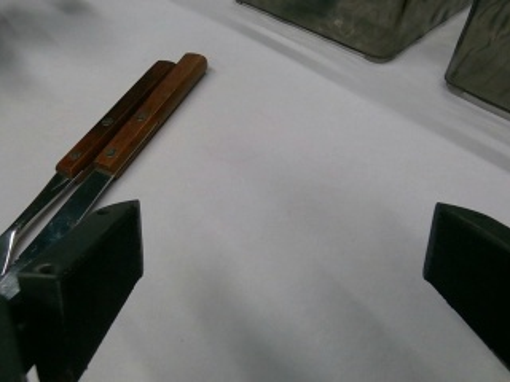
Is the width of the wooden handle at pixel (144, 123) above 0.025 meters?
no
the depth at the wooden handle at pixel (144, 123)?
18.5 centimeters
